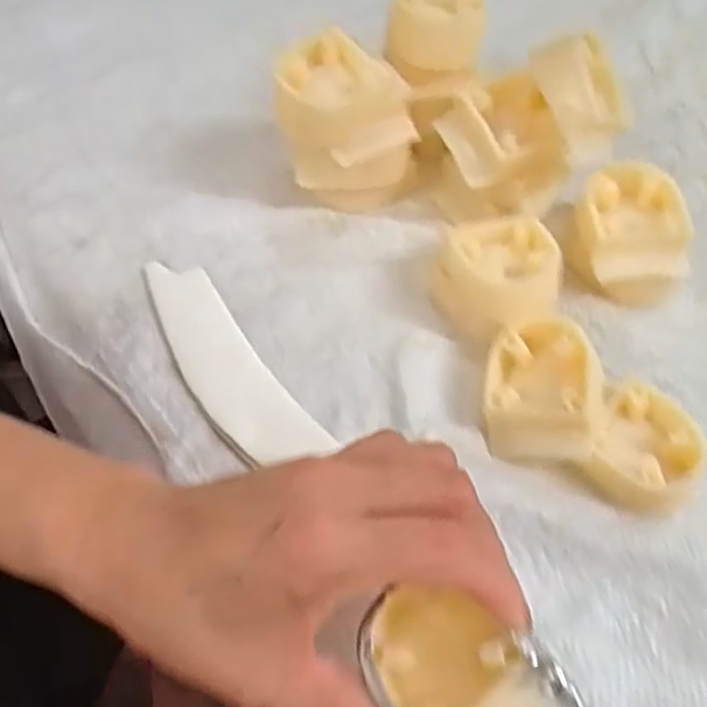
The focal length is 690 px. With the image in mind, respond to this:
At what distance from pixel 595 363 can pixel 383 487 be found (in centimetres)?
14.3

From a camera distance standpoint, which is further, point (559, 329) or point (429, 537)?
point (559, 329)

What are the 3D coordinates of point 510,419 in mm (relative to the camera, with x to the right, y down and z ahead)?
(68, 29, 297)

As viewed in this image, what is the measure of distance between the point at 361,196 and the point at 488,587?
23.2cm

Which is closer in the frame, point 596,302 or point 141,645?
point 141,645

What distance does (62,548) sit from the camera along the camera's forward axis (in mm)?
207

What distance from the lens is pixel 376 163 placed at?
34.3 cm

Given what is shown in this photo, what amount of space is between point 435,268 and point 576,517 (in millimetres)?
137

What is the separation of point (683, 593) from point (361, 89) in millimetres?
256

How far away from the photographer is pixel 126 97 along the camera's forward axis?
1.366 feet

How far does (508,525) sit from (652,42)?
0.355 meters

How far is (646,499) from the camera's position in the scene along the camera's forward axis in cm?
28.6

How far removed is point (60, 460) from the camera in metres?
0.231

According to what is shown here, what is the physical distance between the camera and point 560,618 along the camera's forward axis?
0.272m

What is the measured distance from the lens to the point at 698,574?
11.06 inches

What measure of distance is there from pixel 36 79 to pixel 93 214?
0.116 metres

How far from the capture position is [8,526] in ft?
0.699

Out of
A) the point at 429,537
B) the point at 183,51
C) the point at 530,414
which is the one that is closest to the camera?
the point at 429,537

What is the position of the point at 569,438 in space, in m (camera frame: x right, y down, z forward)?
(0.092, 0.036, 0.291)

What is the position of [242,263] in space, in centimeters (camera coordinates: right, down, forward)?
(-5.8, -4.7, 35.6)

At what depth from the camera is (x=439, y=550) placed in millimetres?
194

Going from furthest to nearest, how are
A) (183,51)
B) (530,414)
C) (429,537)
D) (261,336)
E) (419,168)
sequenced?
(183,51), (419,168), (261,336), (530,414), (429,537)

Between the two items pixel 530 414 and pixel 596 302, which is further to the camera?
pixel 596 302
